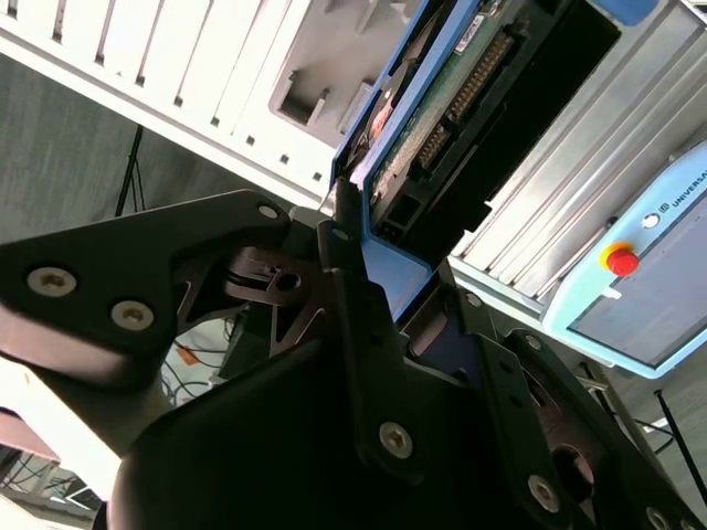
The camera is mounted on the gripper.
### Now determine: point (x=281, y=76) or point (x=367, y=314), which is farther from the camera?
point (x=281, y=76)

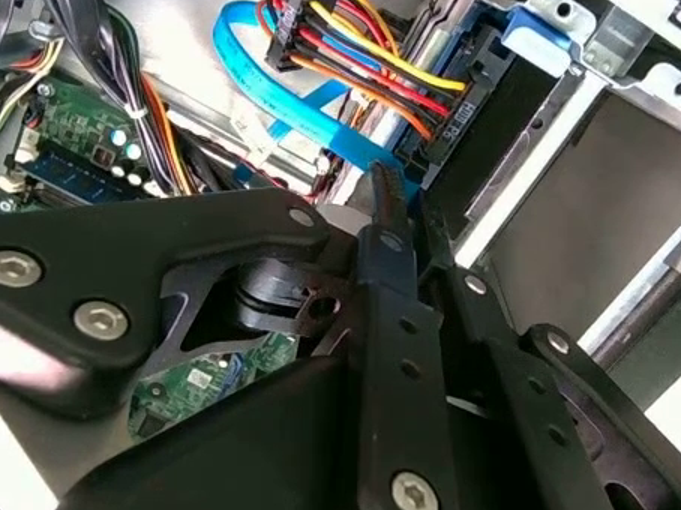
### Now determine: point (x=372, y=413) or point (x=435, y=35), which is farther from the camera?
point (x=435, y=35)

